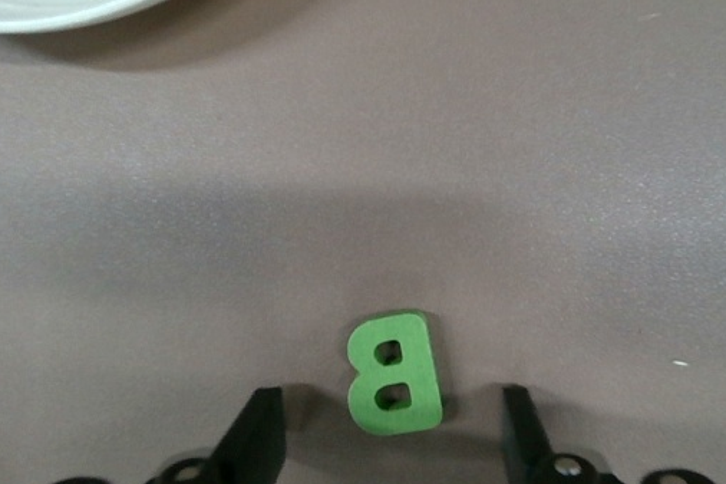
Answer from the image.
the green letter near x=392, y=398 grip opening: 2 cm
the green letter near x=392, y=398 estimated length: 3 cm
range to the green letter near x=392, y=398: 16 cm
